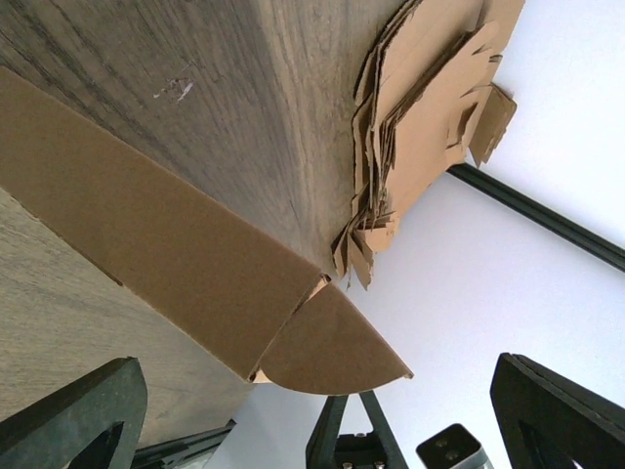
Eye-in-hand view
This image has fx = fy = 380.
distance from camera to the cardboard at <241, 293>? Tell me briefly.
The cardboard at <241, 293> sits about 3.5 inches away.
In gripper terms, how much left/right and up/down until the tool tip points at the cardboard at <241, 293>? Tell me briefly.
Adjust 0.7 inches left and 0.9 inches up.
